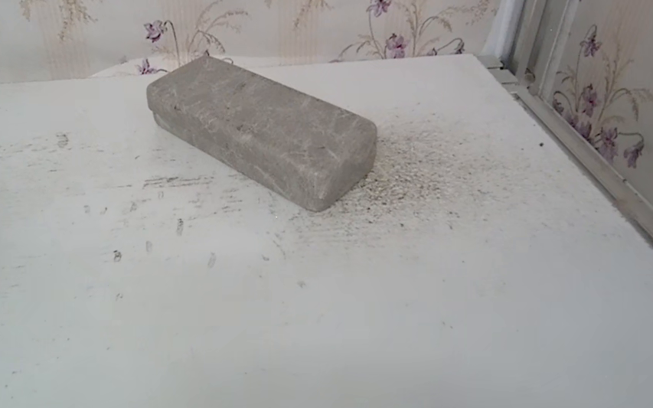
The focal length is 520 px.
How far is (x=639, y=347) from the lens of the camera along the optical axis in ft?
0.890

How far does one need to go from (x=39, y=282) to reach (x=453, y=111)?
1.054 ft

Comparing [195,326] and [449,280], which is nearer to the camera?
[195,326]

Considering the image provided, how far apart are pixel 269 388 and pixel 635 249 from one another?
0.732ft

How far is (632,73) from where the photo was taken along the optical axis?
0.427m

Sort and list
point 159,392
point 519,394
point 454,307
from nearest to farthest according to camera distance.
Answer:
point 159,392, point 519,394, point 454,307

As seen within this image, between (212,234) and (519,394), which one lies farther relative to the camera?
(212,234)

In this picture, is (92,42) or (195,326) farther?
(92,42)

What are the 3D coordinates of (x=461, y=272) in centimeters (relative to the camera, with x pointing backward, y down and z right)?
(-29.6, 3.3, 7.0)

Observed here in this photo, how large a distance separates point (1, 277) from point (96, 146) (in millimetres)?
126

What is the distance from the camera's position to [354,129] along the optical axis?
0.336 meters

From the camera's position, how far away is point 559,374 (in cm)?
25.6

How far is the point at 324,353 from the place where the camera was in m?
0.250

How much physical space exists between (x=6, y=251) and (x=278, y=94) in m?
0.198

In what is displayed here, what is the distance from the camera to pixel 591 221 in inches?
13.34

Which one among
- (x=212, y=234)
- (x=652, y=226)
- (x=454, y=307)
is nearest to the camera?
(x=454, y=307)

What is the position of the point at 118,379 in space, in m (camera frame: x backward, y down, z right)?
(-0.227, 0.074, -0.095)

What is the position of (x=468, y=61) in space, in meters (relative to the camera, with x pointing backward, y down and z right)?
(-0.499, -0.125, 0.127)

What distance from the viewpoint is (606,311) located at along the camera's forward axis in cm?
28.6

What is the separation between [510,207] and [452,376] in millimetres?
129

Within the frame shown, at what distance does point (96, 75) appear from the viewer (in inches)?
18.94

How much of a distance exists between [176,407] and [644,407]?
199mm

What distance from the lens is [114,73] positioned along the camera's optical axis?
0.484m
